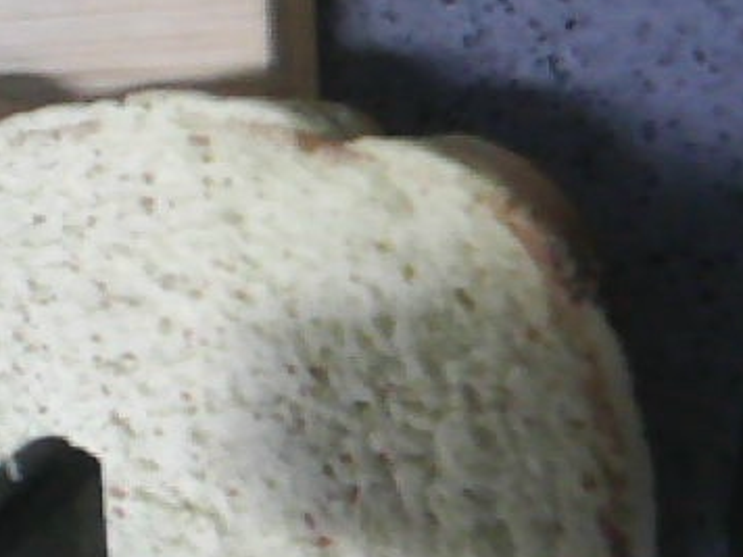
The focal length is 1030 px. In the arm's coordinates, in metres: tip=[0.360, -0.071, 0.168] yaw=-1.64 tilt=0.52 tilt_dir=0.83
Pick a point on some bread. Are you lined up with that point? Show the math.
Bread: pixel (328, 349)
Going straight down, the gripper lands at: (488, 449)
Error right in the picture ≈ -0.023 m
Error up in the picture ≈ 0.012 m
Picture right, in the arm's axes = (cos(yaw), sin(yaw)) = (cos(-1.64), sin(-1.64)) = (-0.069, -0.998)
Picture up, in the arm's axes = (-sin(yaw), cos(yaw)) = (0.998, -0.069)
Move = error right · picture right + error up · picture up = -0.023 · (-0.069, -0.998) + 0.012 · (0.998, -0.069) = (0.014, 0.022) m
Goal = tip + move = (0.360, -0.071) + (0.014, 0.022) = (0.374, -0.049) m
Distance to move = √(0.014² + 0.022²) = 0.026 m
Lined up (within 0.02 m)? 0.026 ≥ 0.02, so no
